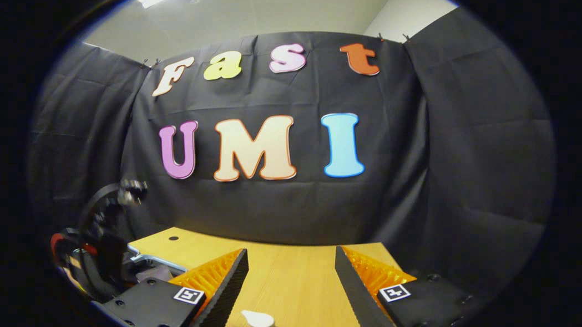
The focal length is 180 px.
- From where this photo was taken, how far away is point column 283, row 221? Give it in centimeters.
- 77.7 centimeters
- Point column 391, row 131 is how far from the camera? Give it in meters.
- 0.749 meters
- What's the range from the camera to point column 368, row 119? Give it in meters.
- 0.771 meters
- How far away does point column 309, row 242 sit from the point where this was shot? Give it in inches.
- 30.2 inches
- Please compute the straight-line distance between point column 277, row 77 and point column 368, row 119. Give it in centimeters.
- 51.1 centimeters
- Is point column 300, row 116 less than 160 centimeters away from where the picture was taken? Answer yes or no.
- yes
